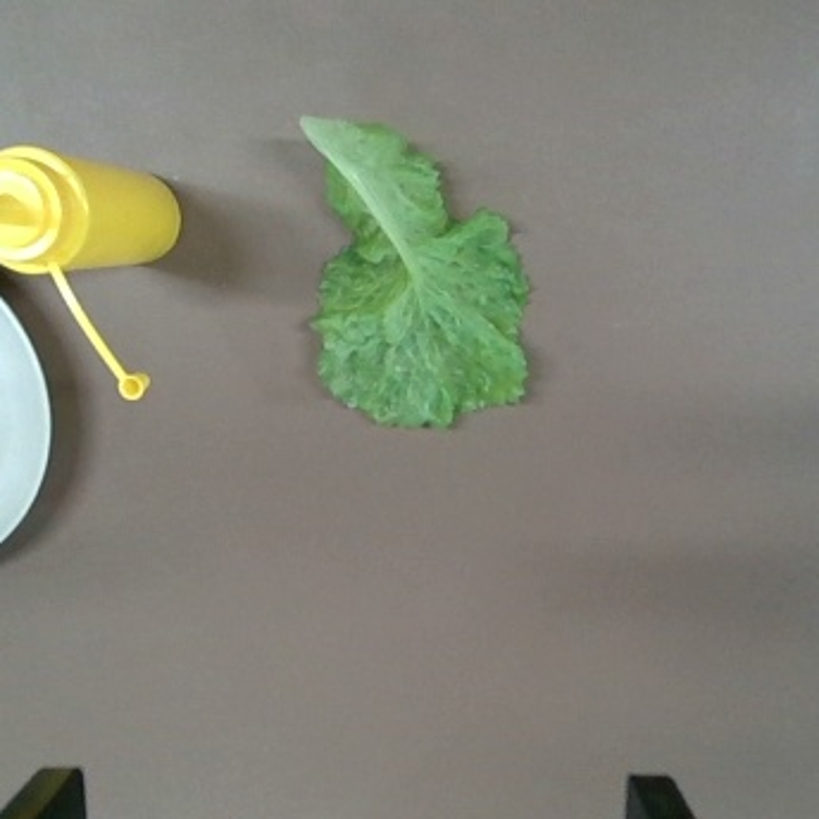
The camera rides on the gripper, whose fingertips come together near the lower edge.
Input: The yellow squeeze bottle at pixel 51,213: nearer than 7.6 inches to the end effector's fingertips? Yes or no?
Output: no
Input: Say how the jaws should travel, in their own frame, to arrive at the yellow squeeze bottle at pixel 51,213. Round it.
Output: 5 inches to the left, 5 inches up, 8 inches forward
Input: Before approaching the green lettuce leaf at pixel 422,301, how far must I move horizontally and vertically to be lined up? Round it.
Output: 0 inches to the right, 4 inches up
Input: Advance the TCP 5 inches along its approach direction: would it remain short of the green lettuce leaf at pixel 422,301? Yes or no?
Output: yes
